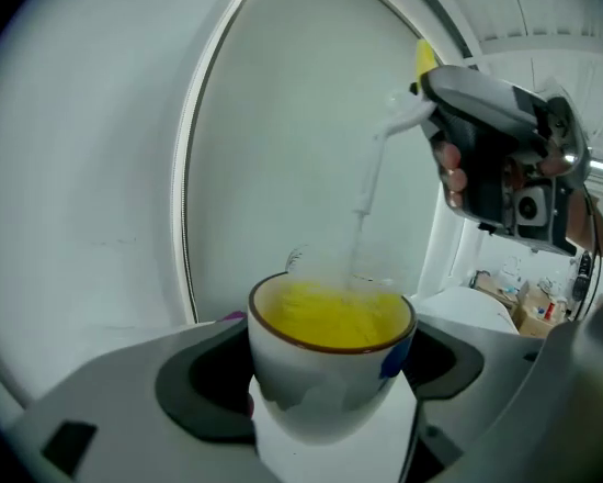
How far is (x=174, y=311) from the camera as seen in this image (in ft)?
1.130

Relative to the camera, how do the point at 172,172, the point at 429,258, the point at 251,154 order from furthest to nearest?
the point at 429,258 > the point at 251,154 > the point at 172,172

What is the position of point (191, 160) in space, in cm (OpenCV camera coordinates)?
(-28.3, -20.1, 36.2)

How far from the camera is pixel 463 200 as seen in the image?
0.095 metres

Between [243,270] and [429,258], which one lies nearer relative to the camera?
[243,270]

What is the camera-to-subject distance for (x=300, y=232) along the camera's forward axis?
51.6cm

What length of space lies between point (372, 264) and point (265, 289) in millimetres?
644

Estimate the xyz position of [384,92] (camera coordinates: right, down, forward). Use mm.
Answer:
(323, -619, 487)

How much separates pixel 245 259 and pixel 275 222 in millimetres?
141

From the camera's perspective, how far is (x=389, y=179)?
58.0 centimetres

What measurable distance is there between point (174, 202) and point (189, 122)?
0.655 feet

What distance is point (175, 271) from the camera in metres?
0.384

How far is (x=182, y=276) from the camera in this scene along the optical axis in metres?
0.409

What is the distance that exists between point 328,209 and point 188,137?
444 mm

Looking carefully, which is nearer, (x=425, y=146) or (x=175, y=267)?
(x=175, y=267)

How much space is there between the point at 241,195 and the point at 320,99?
1.275 ft

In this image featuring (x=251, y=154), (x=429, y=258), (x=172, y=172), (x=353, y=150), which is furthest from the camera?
(x=429, y=258)

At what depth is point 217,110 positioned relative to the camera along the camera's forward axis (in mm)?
344

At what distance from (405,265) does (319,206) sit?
0.551 m

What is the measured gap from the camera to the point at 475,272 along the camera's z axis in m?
0.917

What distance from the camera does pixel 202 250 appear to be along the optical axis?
428 mm

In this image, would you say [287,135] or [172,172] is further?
[287,135]

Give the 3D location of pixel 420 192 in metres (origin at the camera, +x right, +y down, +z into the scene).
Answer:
(0.565, -0.237, 0.655)
